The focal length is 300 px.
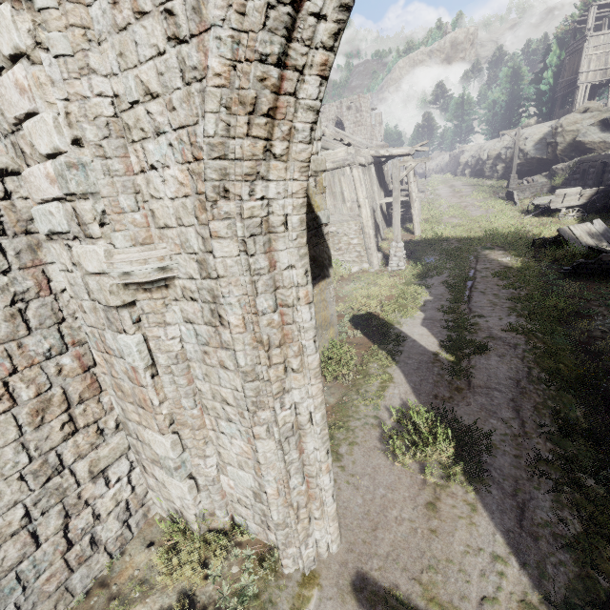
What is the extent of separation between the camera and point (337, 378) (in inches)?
323

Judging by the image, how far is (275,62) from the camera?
226cm

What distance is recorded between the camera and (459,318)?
32.0 feet

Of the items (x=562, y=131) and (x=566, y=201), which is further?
(x=562, y=131)

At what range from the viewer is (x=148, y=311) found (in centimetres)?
392

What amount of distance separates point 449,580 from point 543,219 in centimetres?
1976

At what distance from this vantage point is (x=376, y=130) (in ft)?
121

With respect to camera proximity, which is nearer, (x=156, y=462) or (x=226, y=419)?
(x=226, y=419)

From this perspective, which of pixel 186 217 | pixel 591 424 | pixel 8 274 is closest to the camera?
pixel 186 217

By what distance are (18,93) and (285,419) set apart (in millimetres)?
4467

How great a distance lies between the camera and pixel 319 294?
828cm

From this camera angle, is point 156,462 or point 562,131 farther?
point 562,131

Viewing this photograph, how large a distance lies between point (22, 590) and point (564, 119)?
3881 cm

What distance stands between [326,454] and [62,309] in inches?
165

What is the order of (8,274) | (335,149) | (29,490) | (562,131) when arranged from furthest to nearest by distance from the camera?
(562,131)
(335,149)
(29,490)
(8,274)

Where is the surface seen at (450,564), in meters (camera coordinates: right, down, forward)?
(2.06, 3.67, 4.31)

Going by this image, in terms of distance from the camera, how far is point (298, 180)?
280 cm

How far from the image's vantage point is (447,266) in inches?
536

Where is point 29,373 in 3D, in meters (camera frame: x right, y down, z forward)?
(-3.67, 0.91, 4.05)

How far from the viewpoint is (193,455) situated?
4738 mm

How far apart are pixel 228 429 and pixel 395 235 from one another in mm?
12261

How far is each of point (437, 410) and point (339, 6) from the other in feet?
21.7

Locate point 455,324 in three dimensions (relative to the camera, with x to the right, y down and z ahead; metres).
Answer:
(4.60, 0.60, 9.35)
